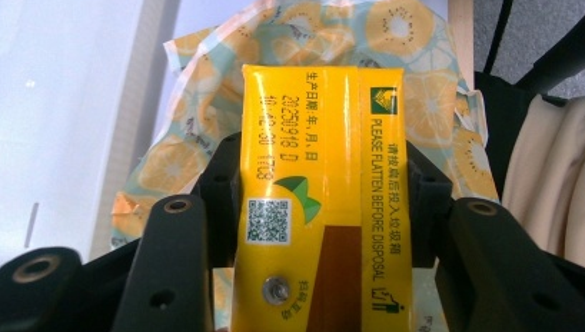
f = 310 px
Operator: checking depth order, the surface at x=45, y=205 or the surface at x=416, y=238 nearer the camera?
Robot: surface at x=416, y=238
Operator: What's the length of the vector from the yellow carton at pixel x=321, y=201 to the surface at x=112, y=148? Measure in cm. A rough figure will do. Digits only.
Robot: 19
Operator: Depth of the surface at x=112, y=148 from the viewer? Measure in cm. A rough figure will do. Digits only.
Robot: 22
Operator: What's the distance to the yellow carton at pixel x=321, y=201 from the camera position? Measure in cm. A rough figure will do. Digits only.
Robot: 8
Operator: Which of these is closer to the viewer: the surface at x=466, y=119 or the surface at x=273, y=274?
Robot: surface at x=273, y=274
